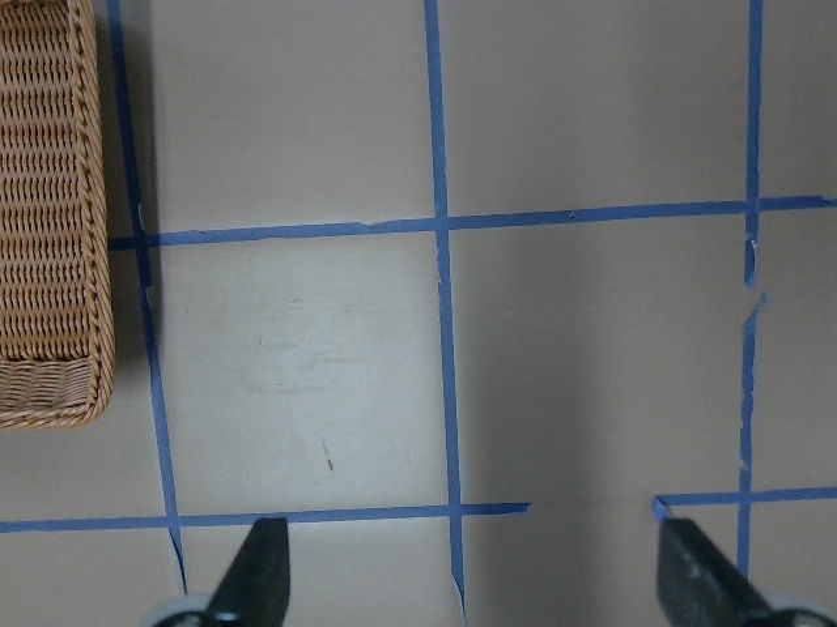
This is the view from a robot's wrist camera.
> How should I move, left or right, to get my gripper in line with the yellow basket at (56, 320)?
left
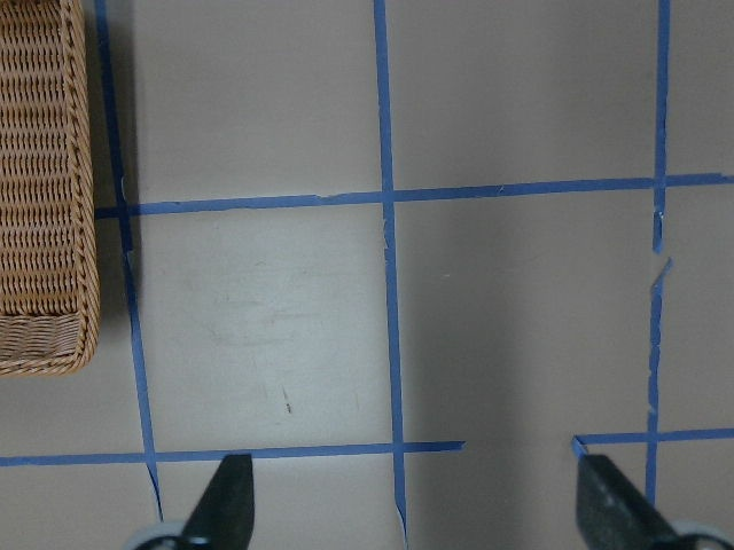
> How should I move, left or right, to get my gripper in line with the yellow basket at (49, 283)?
left
